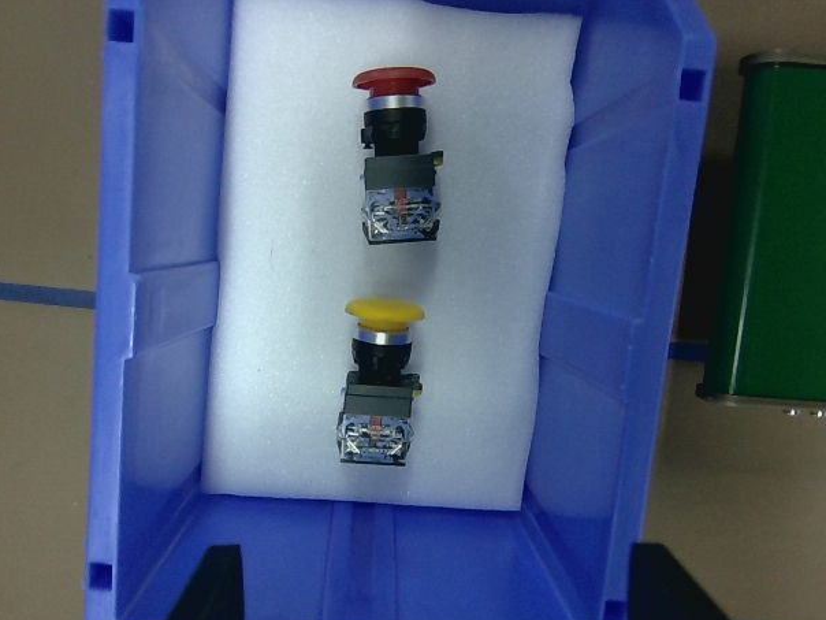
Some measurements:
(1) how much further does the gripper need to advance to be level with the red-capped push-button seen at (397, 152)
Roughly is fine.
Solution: 0.15 m from the fingertips.
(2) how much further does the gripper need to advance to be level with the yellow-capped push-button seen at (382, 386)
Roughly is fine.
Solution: 0.15 m from the fingertips.
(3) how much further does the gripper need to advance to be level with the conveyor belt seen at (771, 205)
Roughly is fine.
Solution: 0.14 m from the fingertips.
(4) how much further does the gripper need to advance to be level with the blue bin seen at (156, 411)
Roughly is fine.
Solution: 0.10 m from the fingertips.
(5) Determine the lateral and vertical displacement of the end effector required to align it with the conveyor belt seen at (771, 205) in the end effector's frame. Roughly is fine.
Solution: It's 0.16 m right and 0.10 m up.
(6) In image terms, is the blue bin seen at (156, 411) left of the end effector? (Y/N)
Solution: Y
